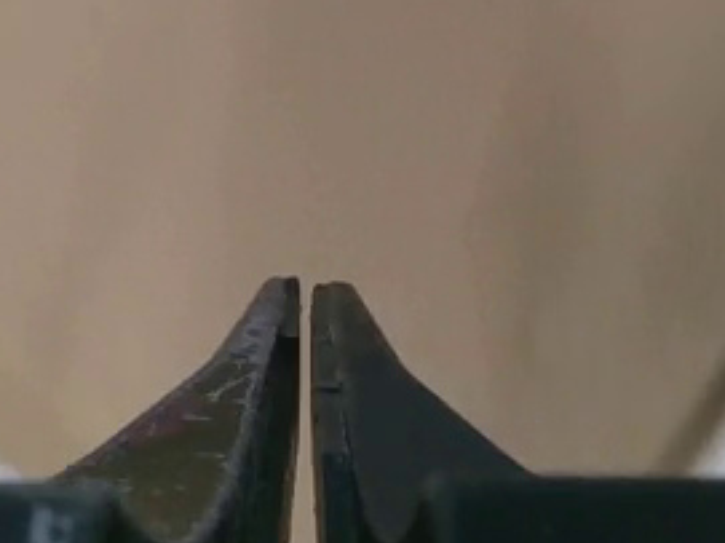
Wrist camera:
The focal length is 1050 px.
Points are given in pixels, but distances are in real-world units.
The distance from the spot at (504,429) to the spot at (169,94) is 10 cm.
In this image, the depth of the spot at (41,418) is roughly 25 cm.
The camera is separated from the spot at (504,429) by 22 cm.
Looking through the camera, the spot at (220,306) is about 23 cm away.
The spot at (662,156) is at a depth of 21 cm.
The estimated depth of the spot at (140,212) from the camera is 24 cm.
Looking through the camera, the spot at (581,52) is about 21 cm away.
